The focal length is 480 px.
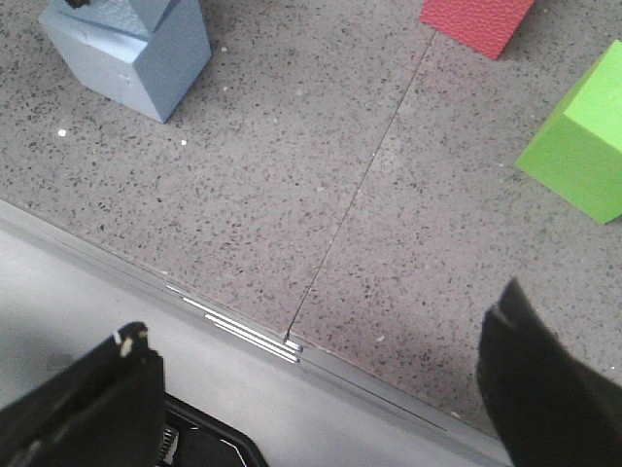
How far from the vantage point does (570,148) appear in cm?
25.6

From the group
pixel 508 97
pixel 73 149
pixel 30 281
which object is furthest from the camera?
pixel 30 281

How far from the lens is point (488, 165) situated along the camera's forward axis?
29.6cm

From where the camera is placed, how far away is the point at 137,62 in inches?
9.67

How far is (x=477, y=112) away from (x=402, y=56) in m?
0.062

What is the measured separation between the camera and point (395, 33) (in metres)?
0.326

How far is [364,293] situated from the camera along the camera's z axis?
0.267 metres

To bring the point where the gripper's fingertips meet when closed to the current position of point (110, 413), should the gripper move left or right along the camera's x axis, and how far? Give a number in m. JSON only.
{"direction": "left", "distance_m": 0.040}

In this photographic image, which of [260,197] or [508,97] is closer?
[260,197]

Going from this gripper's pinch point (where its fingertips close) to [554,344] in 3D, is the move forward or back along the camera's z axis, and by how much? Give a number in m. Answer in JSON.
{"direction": "back", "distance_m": 0.022}

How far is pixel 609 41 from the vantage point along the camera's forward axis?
33.1 cm

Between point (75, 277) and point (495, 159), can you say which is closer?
point (495, 159)

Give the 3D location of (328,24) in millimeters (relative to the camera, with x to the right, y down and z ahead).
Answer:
(14, -134, 327)

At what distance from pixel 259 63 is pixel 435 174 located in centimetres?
13.5

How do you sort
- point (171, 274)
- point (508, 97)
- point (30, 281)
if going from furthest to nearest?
1. point (30, 281)
2. point (508, 97)
3. point (171, 274)

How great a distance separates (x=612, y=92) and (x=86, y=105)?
29.8 centimetres

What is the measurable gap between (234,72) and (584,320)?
0.255 meters

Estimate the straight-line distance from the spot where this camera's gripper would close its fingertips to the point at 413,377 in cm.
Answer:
15.5

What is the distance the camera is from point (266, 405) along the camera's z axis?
1071 millimetres

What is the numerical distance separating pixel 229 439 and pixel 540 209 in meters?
0.914

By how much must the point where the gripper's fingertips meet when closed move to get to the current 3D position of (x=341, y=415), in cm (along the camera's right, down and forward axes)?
(7.1, 39.6, 95.0)

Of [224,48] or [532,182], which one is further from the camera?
[224,48]

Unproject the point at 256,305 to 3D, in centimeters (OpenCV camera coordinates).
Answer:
(-2.9, 4.5, 26.3)

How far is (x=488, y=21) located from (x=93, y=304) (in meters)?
1.093

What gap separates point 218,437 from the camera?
39.89 inches

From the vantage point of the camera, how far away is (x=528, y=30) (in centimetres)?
33.1

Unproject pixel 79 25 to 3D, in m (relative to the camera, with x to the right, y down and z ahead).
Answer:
(-0.118, -0.101, 0.249)
